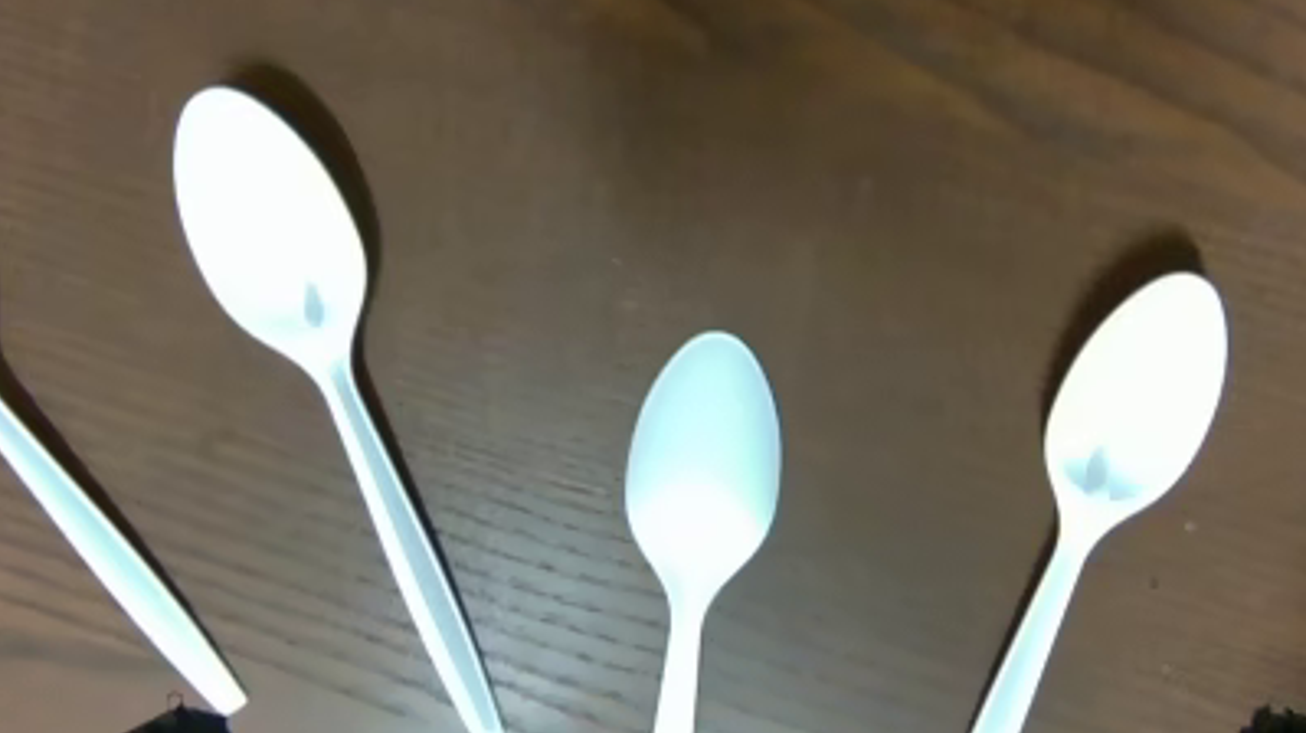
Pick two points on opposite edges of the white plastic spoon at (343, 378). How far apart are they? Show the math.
True span ≈ 14.1 cm
Opposite edges: (201, 93), (470, 631)
Span in pixels = √((470 - 201)² + (631 - 93)²) = 602 px
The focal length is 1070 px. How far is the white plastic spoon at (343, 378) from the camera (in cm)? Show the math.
Depth = focal length · true span / span in pixels = 1070 · 14.1 / 602 = 25.1 cm
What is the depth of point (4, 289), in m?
0.255
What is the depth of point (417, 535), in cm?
26.3
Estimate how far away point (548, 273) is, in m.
0.258
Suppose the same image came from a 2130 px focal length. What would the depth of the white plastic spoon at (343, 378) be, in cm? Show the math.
Depth = focal length · true span / span in pixels = 2130 · 14.1 / 602 = 49.9 cm
